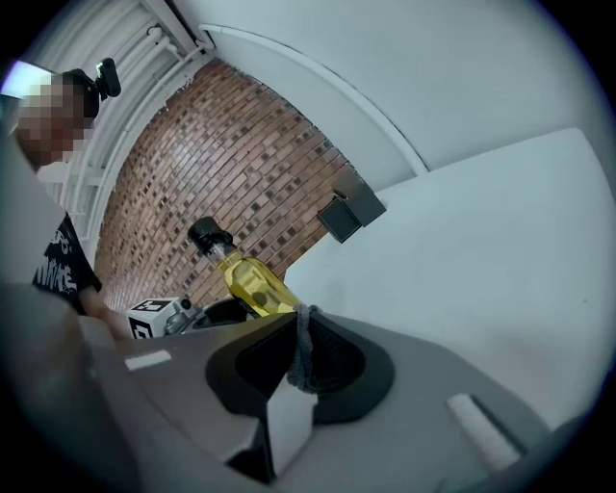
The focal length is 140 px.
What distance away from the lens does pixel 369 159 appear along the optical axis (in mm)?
559

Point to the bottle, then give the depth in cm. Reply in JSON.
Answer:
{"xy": [253, 281], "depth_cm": 11.5}

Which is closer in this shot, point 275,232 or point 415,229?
point 415,229

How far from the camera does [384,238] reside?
266 mm

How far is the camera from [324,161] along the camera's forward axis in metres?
0.722

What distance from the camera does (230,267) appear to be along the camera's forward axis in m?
0.115

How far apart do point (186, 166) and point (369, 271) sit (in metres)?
1.124

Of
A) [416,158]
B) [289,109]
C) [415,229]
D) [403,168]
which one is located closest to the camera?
[415,229]

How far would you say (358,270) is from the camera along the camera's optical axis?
252 mm

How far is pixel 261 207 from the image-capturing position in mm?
761

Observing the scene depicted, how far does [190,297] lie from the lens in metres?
0.845

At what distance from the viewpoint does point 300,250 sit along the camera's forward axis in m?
0.802

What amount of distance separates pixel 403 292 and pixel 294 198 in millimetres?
703

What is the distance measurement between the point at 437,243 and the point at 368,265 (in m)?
0.115

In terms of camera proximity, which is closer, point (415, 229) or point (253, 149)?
point (415, 229)

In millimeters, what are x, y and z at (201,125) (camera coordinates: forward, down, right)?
(662, -757, -673)

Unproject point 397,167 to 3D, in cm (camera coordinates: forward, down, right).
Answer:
(44.8, -27.9, 33.4)

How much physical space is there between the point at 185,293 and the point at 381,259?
47.97 inches
